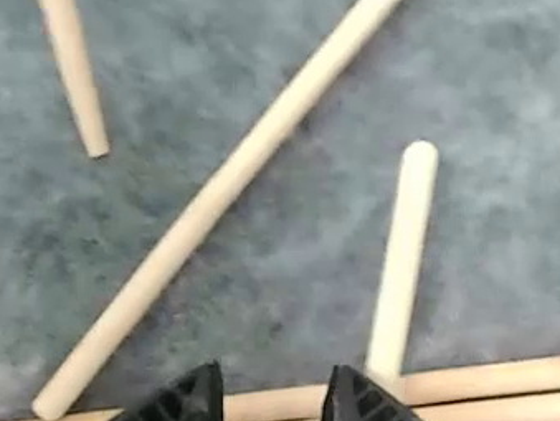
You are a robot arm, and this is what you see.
Which one is closer up, the point at (380,420) or the point at (498,32)? Use a full sentence. Of the point at (380,420) and the point at (498,32), the lower depth value goes to the point at (380,420).
I want to know how far the point at (170,284) is from the camera. (in cm) Use a full sentence. The z-distance from the camera to the point at (170,284) is 13.8 cm.
What's the as-the-crow-flies distance from the point at (498,32) to the point at (180,4) in cm? Use a full sentence. Measured in 3D, the distance from the point at (498,32) to the point at (180,4) is 6.1 cm.
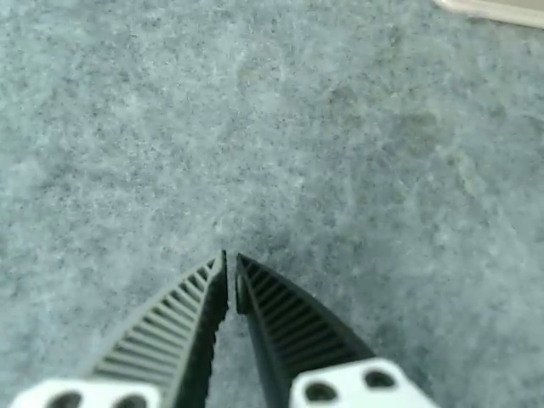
I want to know how far the point at (436,69) is from the camera. (in cm) Use a full sentence. The z-distance from the camera to the point at (436,69) is 18.2 cm.
What's the as-the-crow-flies distance from the point at (348,370) to the point at (46,121) in cm? Use a full sentence. Measured in 3D, the distance from the point at (348,370) to the point at (46,121) is 15.7 cm.
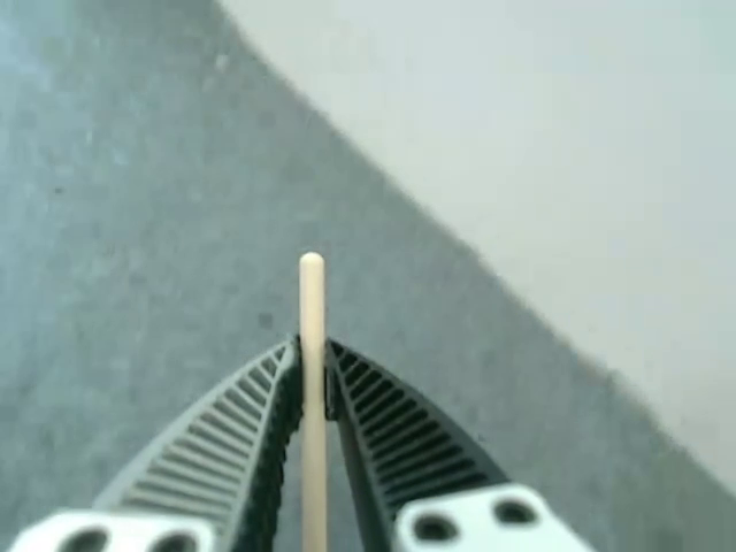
I want to know how far the point at (465,500) is from the camera. (in cm) Use a full sentence. The z-distance from the camera to the point at (465,500) is 7.5 cm.
What's the as-the-crow-flies distance from the point at (714,367) to the point at (465,500) in cm? Use a full sentence. Measured in 3D, the distance from the point at (714,367) to the point at (465,500) is 38.2 cm.
